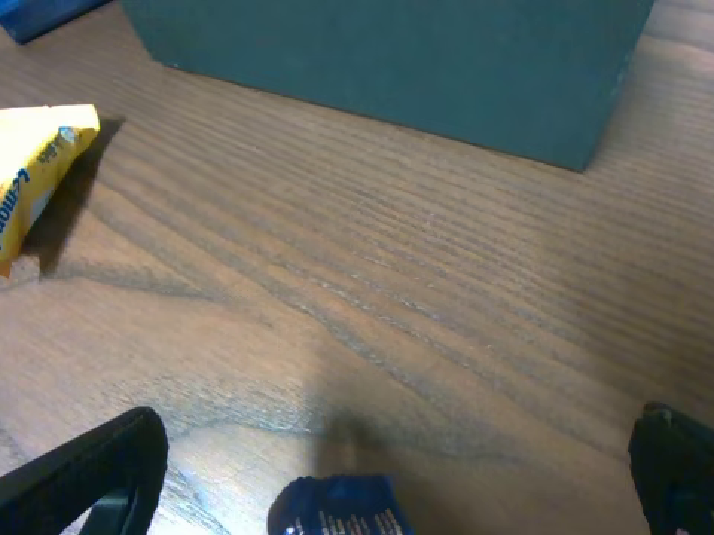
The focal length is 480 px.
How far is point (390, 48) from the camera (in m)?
0.157
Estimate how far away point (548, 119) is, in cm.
16.3
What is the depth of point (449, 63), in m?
0.153
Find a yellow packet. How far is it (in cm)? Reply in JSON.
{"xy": [0, 153], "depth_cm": 17.6}
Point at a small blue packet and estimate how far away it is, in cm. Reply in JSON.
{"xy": [341, 504], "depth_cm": 11.9}
